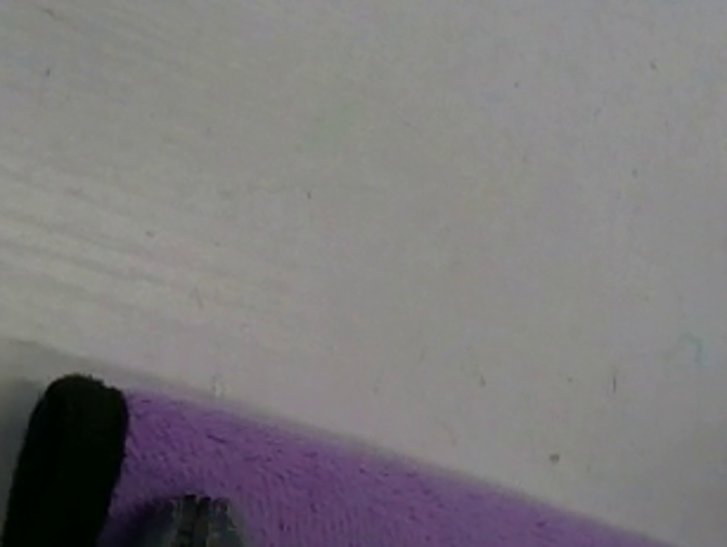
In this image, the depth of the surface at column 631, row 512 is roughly 25.5 cm.
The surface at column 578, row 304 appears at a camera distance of 24.3 cm.
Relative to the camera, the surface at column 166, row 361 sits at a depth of 16.6 cm.
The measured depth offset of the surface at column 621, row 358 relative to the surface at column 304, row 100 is 6.5 cm.
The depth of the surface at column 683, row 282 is 27.4 cm.
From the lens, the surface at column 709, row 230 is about 28.3 cm away.
